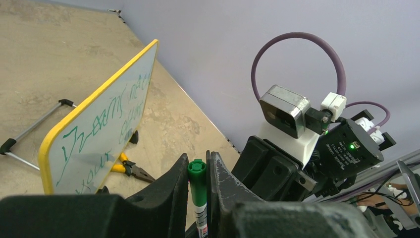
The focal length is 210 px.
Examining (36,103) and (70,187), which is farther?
(36,103)

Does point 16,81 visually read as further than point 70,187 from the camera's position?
Yes

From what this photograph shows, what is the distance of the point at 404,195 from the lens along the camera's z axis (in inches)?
25.16

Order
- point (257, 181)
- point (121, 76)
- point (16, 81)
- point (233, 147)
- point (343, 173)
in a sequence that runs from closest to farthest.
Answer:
point (257, 181) < point (343, 173) < point (121, 76) < point (16, 81) < point (233, 147)

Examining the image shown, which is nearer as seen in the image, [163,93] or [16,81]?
[16,81]

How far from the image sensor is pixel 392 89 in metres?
0.568

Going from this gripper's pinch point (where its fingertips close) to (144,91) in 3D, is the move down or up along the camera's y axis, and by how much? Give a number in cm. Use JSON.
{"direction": "up", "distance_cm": 8.4}

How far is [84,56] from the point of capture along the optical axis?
0.547 metres

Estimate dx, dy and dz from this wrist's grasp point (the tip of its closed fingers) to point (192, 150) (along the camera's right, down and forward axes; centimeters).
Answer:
(-5.2, 5.9, 46.0)

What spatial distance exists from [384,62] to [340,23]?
0.507 feet

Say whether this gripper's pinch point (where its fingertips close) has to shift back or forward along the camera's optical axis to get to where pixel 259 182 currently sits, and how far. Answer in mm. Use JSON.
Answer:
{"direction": "forward", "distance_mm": 49}

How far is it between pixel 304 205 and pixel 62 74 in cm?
57.3

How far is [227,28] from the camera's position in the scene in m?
0.700

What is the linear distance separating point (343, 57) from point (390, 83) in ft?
0.451

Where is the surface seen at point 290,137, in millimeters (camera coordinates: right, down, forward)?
(76, 17, 211)

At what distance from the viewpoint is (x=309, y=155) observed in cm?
20.5

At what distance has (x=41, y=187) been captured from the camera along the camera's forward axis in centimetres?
32.3

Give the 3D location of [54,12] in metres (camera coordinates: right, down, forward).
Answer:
(-0.435, -0.297, 0.576)

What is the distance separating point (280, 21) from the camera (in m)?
0.631

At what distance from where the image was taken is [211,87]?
31.03 inches

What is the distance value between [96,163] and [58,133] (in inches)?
5.62

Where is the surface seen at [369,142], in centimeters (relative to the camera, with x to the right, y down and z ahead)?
(17.1, 2.4, 23.1)

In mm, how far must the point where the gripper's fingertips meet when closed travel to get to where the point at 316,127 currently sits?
109

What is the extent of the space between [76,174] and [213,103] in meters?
0.595

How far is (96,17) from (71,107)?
40.7 centimetres

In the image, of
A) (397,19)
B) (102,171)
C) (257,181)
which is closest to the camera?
(257,181)

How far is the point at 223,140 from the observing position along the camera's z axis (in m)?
0.749
